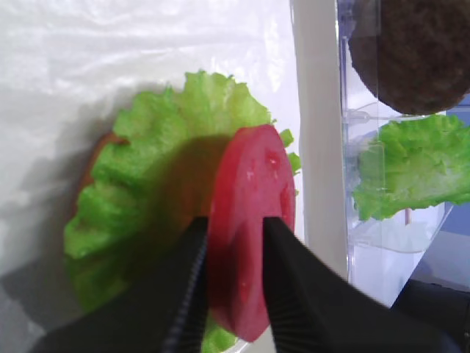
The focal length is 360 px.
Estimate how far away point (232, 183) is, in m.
0.107
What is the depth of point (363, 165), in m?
0.285
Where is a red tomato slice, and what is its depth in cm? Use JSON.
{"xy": [253, 189], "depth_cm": 12.3}
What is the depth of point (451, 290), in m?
0.450
